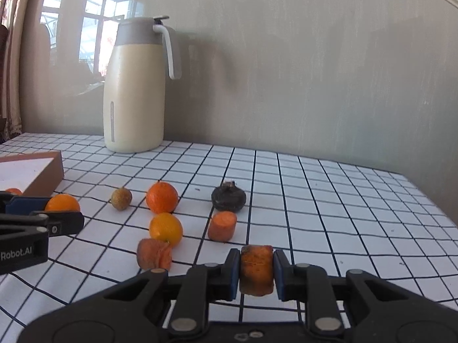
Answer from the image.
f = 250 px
Query: The orange fruit at pixel x=164, y=226 needs to end up where the browned carrot chunk at pixel x=221, y=229 is; how far left/right, up/down and forward/back should it go by the camera's axes?
Result: Right: 5.1 cm, down: 0.5 cm, forward: 2.7 cm
Query: Does the dark shrivelled fruit at pixel x=227, y=196 have a width larger than 2 cm? Answer yes or no.
Result: Yes
Query: Is the browned carrot chunk narrow enough to fit between gripper fingers that open to 6 cm? Answer yes or no.
Result: Yes
